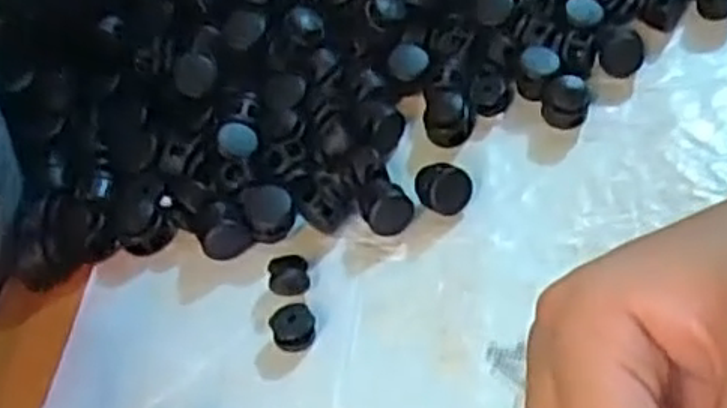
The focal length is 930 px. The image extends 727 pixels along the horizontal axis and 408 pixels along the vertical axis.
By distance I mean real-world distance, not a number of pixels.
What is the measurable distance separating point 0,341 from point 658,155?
0.23 m

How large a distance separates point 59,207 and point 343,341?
113 mm

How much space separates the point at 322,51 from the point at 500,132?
0.239ft

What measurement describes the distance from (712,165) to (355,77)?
13.2cm

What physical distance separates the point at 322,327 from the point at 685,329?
0.14 m

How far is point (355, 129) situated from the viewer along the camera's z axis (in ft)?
1.08

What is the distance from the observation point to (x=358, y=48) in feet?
1.15

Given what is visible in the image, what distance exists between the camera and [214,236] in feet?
1.02

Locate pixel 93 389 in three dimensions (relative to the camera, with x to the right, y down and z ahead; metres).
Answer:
(-0.083, 0.057, 0.297)

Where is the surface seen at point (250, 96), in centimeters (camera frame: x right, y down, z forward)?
(-4.2, -4.0, 35.0)

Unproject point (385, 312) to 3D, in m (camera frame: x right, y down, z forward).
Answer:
(0.007, 0.035, 0.300)

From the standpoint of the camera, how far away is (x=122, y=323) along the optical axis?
314mm

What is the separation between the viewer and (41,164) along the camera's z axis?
342 mm

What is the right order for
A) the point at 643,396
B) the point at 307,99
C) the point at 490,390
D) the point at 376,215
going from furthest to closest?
the point at 307,99 > the point at 376,215 > the point at 490,390 > the point at 643,396

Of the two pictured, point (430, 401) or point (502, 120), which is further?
point (502, 120)

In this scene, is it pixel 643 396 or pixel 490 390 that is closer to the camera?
pixel 643 396

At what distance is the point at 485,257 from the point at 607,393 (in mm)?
124

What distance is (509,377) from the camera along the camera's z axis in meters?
0.28

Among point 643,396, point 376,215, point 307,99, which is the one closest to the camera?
point 643,396

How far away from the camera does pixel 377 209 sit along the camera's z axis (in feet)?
1.01

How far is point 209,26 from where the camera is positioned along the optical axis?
360mm

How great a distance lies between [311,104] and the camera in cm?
34.1

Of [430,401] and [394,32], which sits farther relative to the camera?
[394,32]
